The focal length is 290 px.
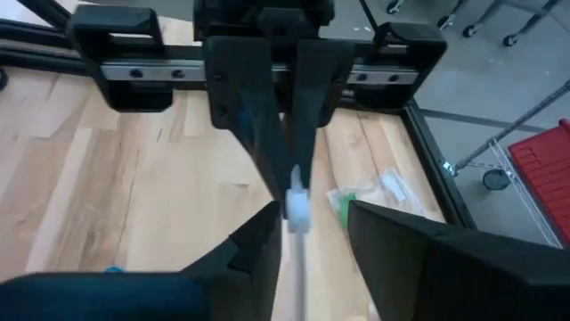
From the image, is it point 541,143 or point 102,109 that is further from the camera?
point 541,143

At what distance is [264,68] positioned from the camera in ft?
0.430

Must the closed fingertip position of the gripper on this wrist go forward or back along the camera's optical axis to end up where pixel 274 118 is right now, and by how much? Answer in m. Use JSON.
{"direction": "forward", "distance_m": 0.019}

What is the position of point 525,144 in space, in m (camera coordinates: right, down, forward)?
(0.978, -0.076, 1.164)

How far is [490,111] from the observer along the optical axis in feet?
7.189

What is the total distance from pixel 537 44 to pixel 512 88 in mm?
1375

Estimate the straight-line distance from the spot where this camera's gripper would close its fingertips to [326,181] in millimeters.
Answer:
332

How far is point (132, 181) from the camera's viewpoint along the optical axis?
1.158ft

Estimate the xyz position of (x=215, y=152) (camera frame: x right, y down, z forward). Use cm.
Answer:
(-10.0, -1.4, 41.0)

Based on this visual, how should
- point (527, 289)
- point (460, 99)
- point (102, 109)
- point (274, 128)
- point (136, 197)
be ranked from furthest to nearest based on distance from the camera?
point (460, 99), point (102, 109), point (136, 197), point (274, 128), point (527, 289)

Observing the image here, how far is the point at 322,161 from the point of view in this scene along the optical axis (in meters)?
0.457

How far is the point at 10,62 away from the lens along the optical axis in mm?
391

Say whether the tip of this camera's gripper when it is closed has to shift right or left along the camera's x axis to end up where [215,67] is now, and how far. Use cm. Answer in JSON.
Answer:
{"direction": "left", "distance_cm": 4.3}

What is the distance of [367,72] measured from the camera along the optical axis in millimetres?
166

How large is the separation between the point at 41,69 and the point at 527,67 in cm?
379.9

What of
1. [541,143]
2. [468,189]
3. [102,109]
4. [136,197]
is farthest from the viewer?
[468,189]

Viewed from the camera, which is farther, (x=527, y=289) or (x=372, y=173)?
(x=372, y=173)

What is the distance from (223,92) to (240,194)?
0.836 ft

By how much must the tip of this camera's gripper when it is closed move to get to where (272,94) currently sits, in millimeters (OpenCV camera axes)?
(-17, -49, 22)

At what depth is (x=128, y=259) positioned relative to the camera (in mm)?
304

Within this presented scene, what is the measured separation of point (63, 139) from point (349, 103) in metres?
0.443

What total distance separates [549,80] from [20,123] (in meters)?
3.881

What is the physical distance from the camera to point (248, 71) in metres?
0.130

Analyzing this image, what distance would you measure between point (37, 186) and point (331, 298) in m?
0.359

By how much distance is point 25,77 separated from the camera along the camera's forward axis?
39.2cm

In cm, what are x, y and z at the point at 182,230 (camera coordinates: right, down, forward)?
(-12.2, 7.9, 33.7)
